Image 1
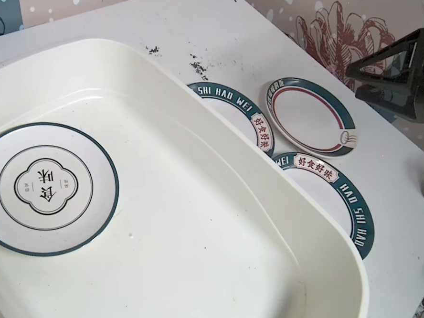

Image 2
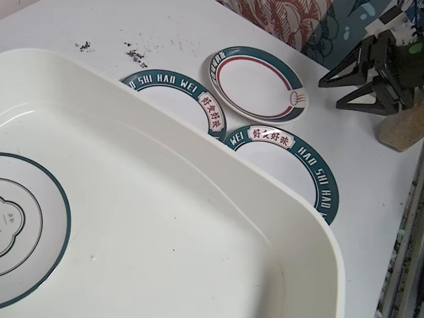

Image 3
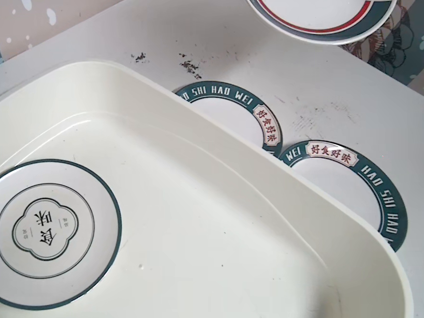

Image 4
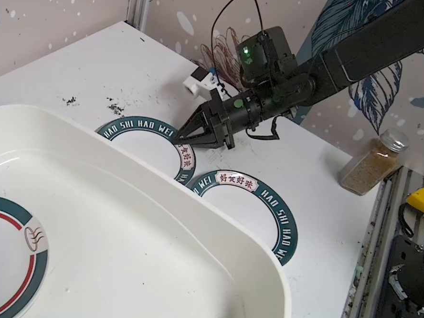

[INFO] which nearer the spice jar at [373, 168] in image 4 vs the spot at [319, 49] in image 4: the spice jar at [373, 168] in image 4
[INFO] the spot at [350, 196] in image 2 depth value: 56.1 centimetres
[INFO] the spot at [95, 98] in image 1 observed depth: 48.3 centimetres
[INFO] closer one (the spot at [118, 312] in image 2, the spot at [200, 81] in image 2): the spot at [118, 312] in image 2
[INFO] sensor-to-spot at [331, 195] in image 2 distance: 53.2 centimetres
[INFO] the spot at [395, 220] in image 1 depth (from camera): 61.0 centimetres
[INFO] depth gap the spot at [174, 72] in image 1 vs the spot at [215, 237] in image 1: 16.6 centimetres
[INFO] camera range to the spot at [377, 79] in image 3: 70.9 centimetres
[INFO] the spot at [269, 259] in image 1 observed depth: 45.3 centimetres
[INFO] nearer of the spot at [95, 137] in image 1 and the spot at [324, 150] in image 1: the spot at [95, 137] in image 1
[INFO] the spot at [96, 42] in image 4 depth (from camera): 75.8 centimetres
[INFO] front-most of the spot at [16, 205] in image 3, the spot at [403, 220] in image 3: the spot at [16, 205] in image 3
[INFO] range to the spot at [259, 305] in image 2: 39.3 centimetres
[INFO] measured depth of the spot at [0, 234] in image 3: 32.5 centimetres
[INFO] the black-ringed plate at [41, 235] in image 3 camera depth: 34.2 centimetres
